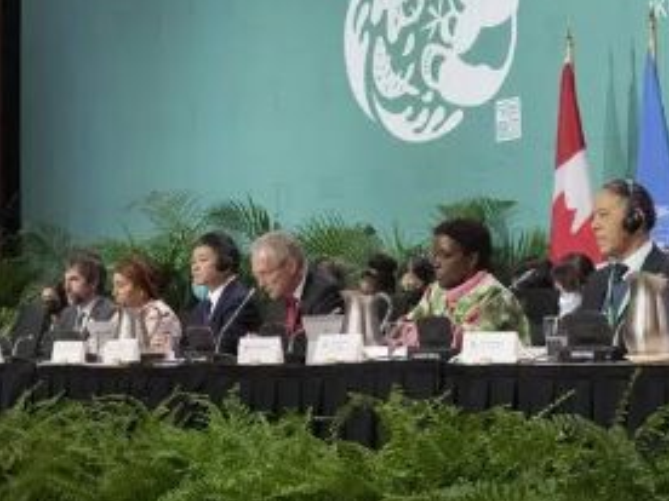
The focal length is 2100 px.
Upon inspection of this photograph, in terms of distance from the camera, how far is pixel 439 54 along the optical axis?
8157 mm

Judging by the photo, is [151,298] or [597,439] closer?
[597,439]

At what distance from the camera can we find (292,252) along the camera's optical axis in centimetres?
665

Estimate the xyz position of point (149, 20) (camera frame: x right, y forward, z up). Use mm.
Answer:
(-908, 10393, 1131)

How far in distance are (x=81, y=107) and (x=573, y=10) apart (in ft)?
13.5

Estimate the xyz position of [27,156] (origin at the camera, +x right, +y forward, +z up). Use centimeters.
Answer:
(-164, 1143, 51)

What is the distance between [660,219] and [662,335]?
3055mm

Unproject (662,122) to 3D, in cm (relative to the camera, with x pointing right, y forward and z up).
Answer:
(110, 696, 43)

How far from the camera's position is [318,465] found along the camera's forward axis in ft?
7.34

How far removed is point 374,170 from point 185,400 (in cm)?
390

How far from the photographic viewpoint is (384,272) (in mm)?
7098

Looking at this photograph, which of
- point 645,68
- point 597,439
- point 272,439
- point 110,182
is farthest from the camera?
point 110,182

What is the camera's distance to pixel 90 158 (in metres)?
10.8

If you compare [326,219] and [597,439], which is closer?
[597,439]

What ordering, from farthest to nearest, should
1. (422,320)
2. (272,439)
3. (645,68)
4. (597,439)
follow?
(645,68), (422,320), (272,439), (597,439)

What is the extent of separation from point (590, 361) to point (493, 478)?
6.19 feet

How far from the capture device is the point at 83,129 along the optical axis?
35.8 feet

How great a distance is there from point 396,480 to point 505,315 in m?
2.36

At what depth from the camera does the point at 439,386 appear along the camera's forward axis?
424cm

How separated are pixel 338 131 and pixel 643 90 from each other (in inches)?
82.0

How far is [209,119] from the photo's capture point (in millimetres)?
9862

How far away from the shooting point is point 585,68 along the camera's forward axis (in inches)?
292
